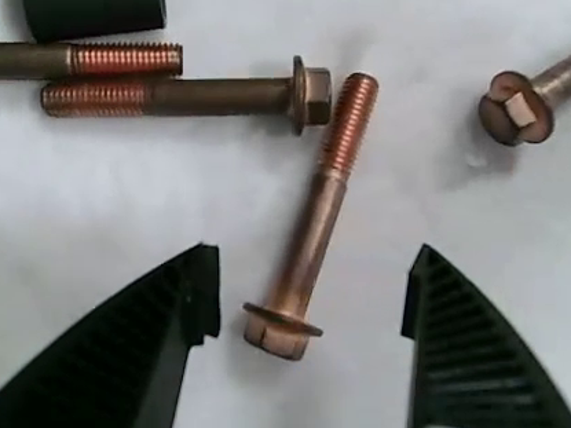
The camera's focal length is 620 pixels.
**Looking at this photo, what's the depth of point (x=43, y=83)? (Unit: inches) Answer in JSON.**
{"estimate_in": 6.5}

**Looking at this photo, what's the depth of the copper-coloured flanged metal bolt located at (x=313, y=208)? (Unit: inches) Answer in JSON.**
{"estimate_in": 6.4}

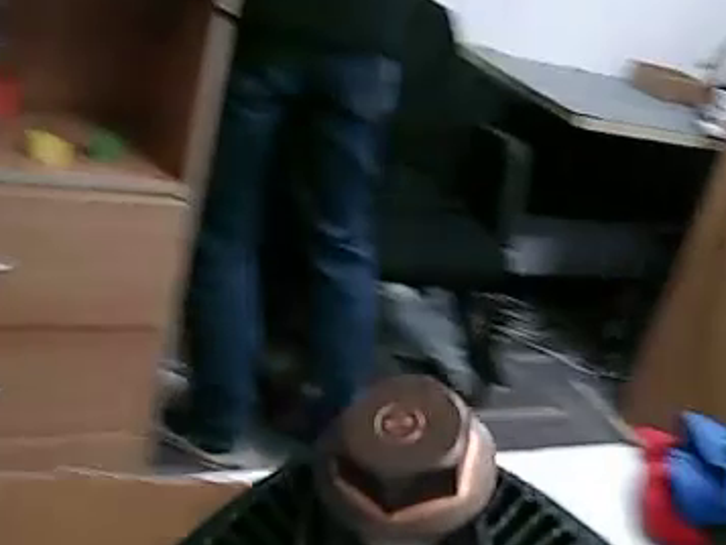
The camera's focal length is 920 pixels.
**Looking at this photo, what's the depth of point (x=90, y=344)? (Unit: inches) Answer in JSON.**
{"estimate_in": 49.6}

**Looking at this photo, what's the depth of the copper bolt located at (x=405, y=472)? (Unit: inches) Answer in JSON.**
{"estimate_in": 4.3}

